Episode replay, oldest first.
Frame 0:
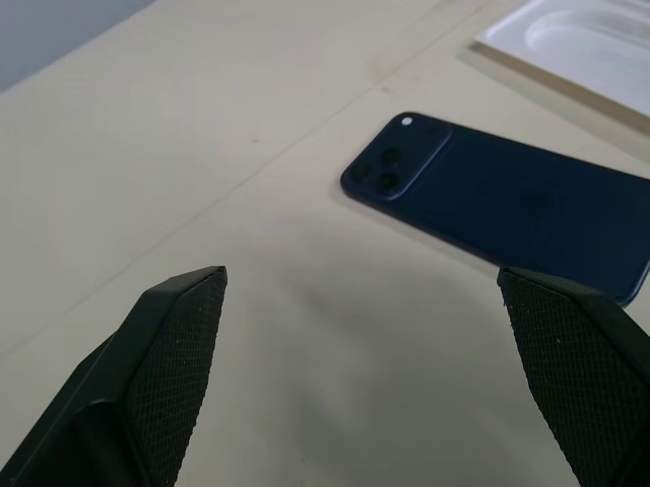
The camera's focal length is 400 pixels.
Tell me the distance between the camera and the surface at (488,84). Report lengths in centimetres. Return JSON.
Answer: {"value_cm": 25.6}
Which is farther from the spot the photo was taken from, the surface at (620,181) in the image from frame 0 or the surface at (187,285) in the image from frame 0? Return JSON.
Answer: {"value": "surface at (620,181) in the image from frame 0"}
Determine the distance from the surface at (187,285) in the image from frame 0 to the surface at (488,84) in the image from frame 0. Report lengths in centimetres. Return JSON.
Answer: {"value_cm": 24.7}
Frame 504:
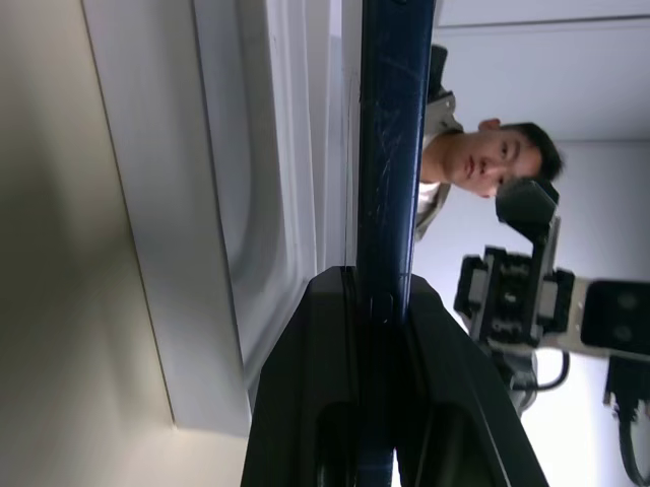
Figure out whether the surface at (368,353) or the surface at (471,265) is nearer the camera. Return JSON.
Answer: {"value": "surface at (368,353)"}
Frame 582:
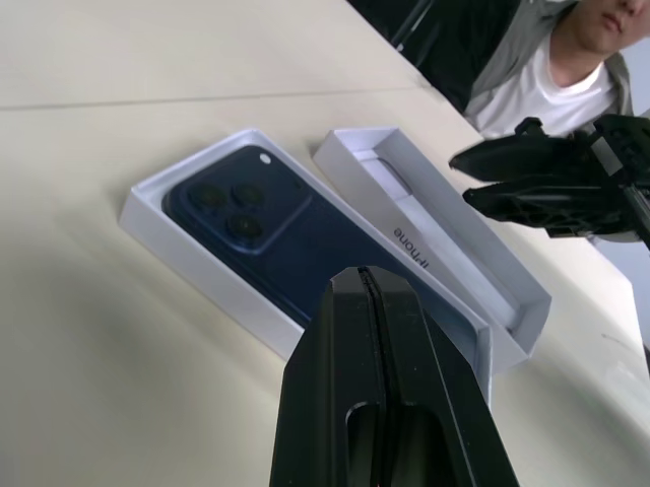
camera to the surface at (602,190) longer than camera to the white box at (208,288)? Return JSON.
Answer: {"value": true}
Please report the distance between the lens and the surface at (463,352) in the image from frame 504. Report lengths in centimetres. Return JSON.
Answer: {"value_cm": 6.6}
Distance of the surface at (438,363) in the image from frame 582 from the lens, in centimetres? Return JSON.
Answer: {"value_cm": 6.3}
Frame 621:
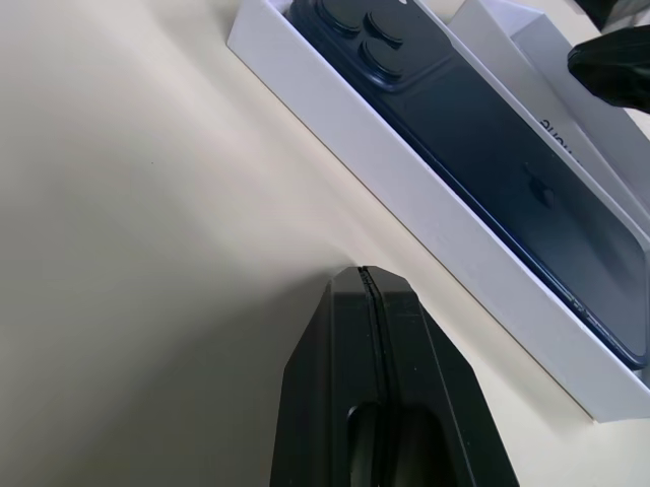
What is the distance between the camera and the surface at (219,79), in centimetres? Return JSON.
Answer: {"value_cm": 11.5}
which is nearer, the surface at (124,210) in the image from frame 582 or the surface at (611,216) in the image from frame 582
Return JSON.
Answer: {"value": "surface at (124,210) in the image from frame 582"}
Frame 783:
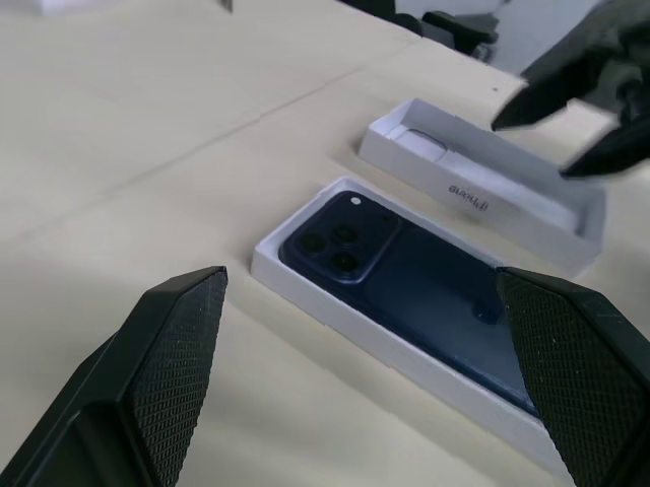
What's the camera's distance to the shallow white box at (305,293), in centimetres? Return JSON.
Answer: {"value_cm": 19.5}
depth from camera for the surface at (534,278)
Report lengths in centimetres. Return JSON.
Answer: {"value_cm": 8.7}
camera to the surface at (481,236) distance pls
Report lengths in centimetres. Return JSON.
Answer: {"value_cm": 28.0}
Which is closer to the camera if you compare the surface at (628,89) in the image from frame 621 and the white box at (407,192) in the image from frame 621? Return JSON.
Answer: {"value": "white box at (407,192) in the image from frame 621"}
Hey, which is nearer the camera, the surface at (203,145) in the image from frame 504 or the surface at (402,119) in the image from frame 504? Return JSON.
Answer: {"value": "surface at (402,119) in the image from frame 504"}
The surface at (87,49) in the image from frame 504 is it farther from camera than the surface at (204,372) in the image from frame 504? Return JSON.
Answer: {"value": false}
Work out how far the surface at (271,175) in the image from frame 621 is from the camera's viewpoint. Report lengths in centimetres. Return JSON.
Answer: {"value_cm": 10.8}
